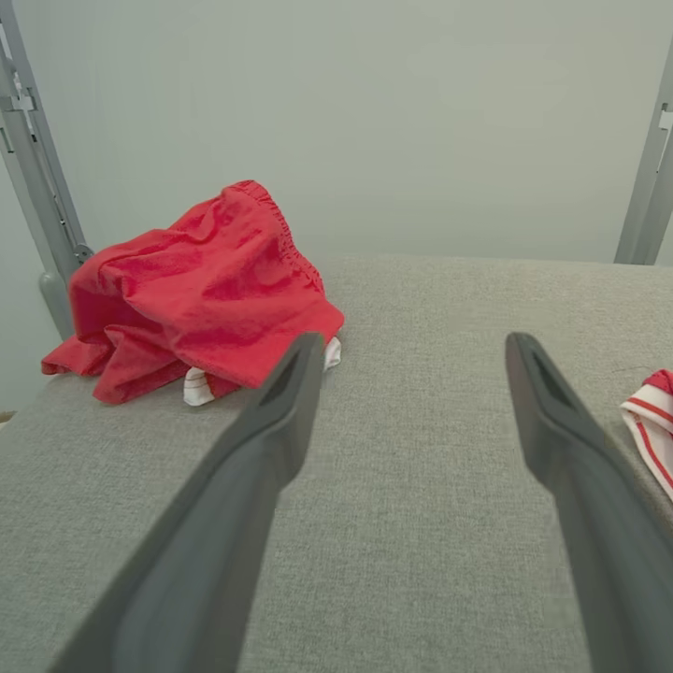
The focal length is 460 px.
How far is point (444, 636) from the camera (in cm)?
18.0
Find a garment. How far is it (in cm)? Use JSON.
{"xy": [196, 297], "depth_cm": 25.6}
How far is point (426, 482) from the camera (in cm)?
23.5
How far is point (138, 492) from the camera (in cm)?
23.4
